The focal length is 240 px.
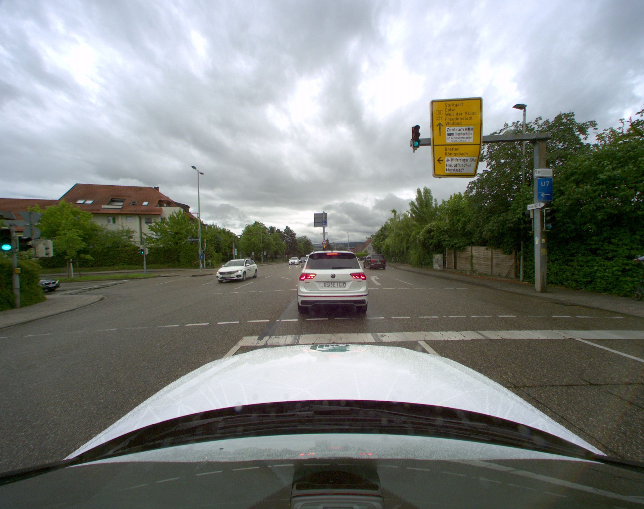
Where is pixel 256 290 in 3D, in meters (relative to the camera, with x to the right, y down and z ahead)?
(-3.32, 1.73, 11.33)

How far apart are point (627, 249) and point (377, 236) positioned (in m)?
40.6

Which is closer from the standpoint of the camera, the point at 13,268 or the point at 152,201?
the point at 13,268

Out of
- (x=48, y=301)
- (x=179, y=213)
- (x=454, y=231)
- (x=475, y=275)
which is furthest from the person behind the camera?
(x=179, y=213)

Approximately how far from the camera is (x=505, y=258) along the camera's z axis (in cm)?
1382

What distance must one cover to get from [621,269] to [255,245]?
5788 centimetres

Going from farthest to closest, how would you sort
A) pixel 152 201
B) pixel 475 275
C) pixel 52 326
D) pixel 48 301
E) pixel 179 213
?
pixel 152 201
pixel 179 213
pixel 475 275
pixel 48 301
pixel 52 326

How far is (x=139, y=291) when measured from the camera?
529 inches

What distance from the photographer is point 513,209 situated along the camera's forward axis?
11.9m

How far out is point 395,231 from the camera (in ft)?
109

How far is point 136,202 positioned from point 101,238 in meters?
9.28

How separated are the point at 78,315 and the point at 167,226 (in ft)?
107

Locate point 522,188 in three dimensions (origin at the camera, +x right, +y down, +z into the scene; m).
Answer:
(9.01, -2.94, 11.09)

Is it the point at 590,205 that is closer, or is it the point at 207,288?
the point at 590,205

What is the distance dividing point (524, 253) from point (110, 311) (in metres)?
17.5

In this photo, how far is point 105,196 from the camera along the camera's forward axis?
4061cm

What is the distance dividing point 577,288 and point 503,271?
4405 millimetres

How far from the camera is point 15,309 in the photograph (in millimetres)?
8694

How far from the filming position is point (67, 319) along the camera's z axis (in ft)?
23.1

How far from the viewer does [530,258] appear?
1170 cm

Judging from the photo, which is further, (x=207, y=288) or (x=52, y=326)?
(x=207, y=288)

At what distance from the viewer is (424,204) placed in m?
23.6

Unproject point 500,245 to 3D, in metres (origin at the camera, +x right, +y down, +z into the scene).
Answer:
(10.10, -0.43, 14.01)
